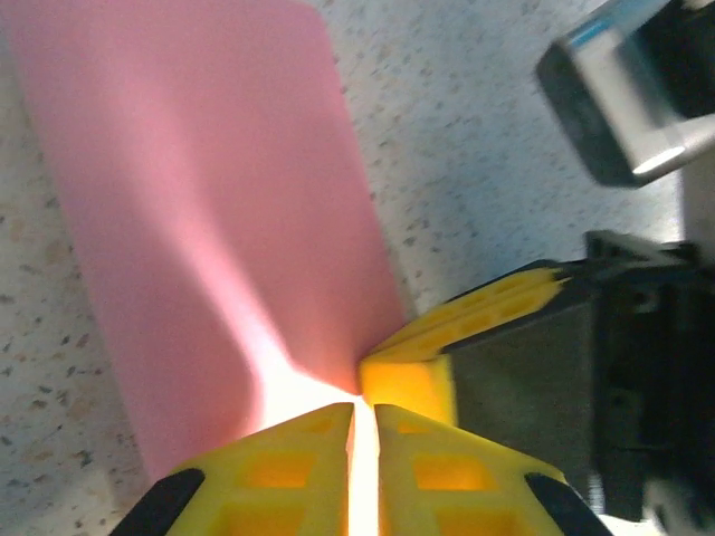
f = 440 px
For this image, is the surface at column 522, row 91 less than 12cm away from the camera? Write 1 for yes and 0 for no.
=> 0
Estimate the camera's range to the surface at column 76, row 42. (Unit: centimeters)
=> 10.2
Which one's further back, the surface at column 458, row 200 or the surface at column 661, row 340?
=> surface at column 458, row 200
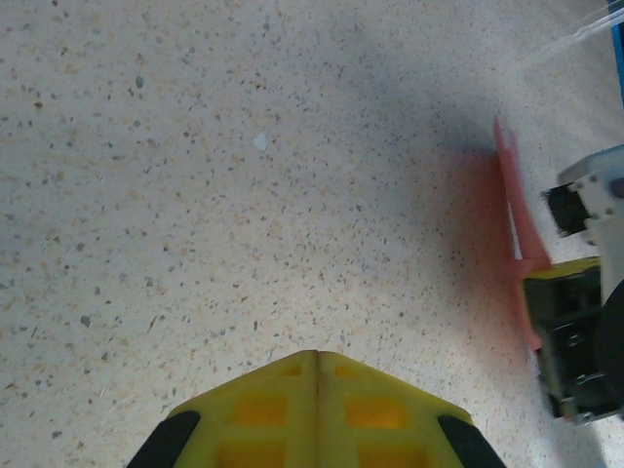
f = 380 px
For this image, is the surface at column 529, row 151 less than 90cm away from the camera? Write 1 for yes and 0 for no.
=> 1
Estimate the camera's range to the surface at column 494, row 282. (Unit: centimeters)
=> 31.5
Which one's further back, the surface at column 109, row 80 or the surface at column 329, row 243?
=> surface at column 329, row 243
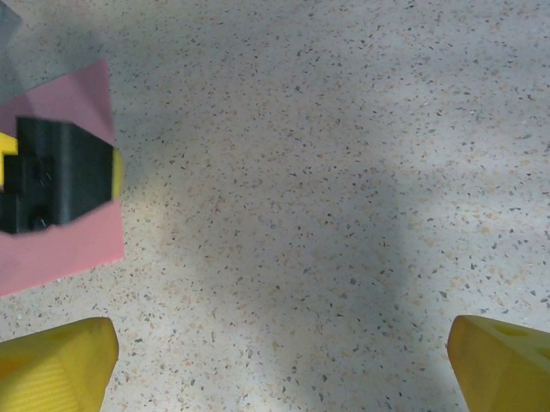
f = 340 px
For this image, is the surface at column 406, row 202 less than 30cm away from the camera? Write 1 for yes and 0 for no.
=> 1
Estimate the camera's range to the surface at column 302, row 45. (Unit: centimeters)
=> 26.0
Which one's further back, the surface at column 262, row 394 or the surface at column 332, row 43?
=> surface at column 332, row 43
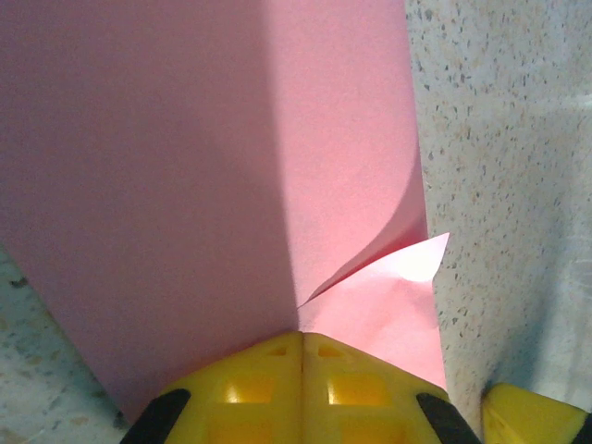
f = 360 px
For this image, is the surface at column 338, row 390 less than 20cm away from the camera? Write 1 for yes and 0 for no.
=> 1
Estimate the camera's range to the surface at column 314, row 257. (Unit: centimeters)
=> 9.4
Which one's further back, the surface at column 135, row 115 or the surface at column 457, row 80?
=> surface at column 457, row 80
